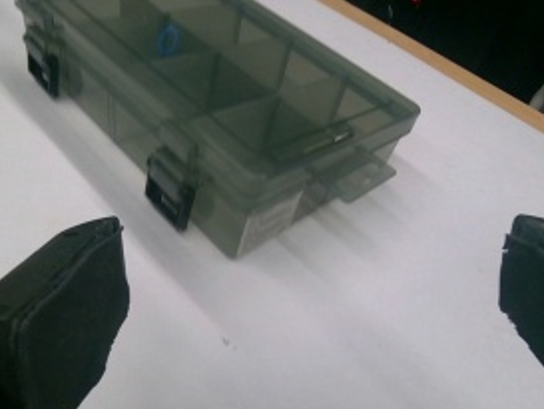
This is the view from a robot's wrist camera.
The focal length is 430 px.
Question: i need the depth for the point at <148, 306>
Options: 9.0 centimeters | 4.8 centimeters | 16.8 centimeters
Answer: 16.8 centimeters

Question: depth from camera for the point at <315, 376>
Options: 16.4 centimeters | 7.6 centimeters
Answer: 16.4 centimeters

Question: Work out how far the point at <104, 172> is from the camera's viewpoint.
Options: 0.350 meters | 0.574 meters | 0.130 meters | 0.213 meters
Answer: 0.213 meters

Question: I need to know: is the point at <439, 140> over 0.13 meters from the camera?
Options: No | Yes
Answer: Yes

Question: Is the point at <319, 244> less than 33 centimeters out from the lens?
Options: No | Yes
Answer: Yes

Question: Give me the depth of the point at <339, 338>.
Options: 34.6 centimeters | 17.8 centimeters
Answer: 17.8 centimeters

